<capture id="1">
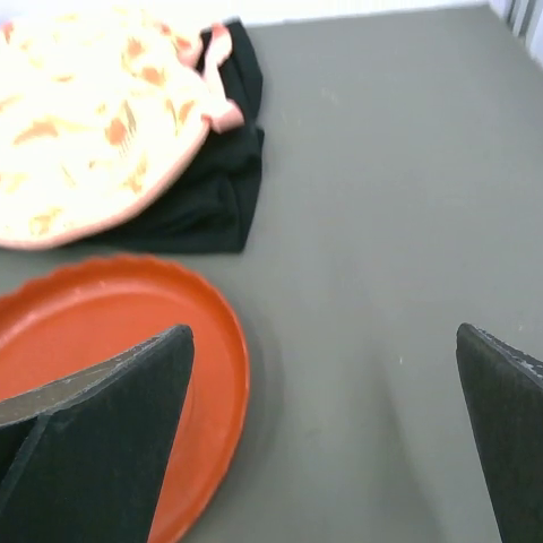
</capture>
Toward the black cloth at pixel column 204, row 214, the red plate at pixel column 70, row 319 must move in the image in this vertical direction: up.
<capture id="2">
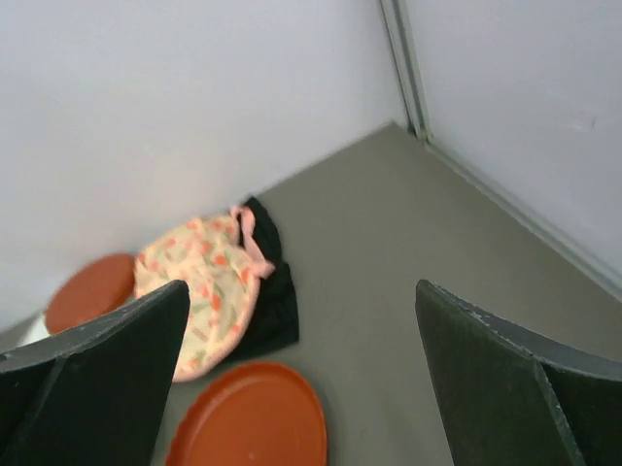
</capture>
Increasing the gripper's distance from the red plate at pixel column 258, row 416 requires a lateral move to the right.
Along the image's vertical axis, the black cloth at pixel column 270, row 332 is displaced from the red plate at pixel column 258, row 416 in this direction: up.
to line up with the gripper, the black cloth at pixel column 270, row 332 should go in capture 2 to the right.
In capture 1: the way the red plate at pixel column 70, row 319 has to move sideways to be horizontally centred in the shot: right.
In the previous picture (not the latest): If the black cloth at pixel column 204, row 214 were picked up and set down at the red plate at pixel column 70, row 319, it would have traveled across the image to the left.
